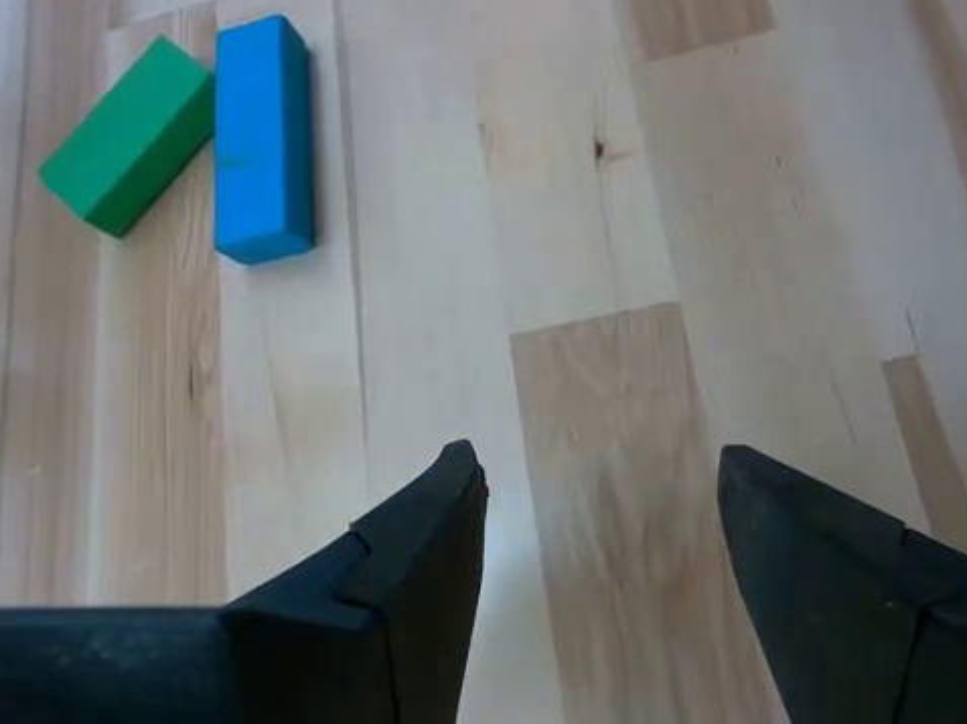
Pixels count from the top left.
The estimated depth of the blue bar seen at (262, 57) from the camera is 200mm.
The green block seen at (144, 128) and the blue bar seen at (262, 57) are 43mm apart.
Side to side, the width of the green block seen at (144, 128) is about 32mm.
